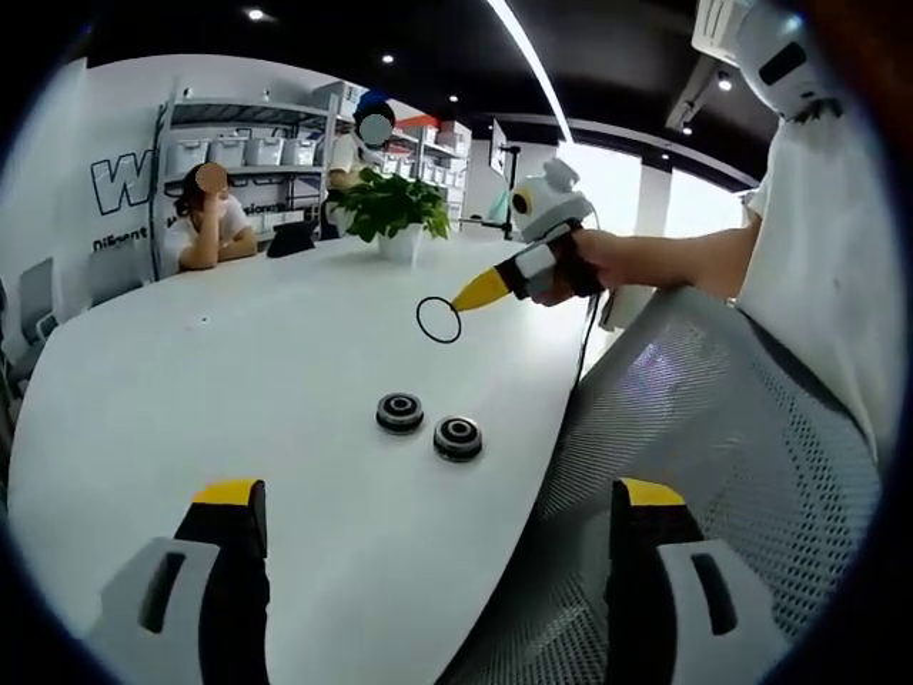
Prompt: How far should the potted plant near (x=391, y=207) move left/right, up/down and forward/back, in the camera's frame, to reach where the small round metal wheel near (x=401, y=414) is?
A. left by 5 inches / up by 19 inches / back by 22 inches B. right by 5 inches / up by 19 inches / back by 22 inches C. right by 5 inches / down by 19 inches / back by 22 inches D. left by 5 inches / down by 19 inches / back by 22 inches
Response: C.

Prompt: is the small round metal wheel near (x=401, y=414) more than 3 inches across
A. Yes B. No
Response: B.

